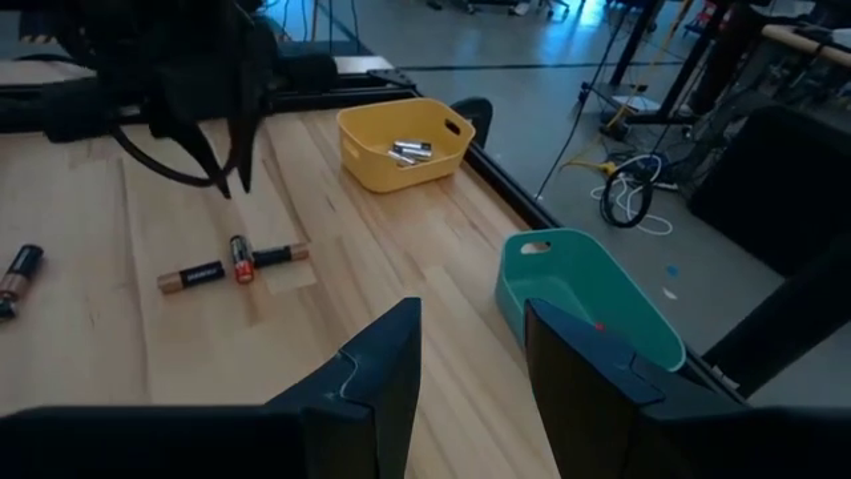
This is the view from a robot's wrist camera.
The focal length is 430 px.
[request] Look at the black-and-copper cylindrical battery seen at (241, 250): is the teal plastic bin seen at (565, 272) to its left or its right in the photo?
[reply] Right.
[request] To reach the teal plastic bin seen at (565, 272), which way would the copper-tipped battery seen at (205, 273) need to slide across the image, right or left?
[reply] Right.
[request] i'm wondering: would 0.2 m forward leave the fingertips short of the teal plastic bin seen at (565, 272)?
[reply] Yes.
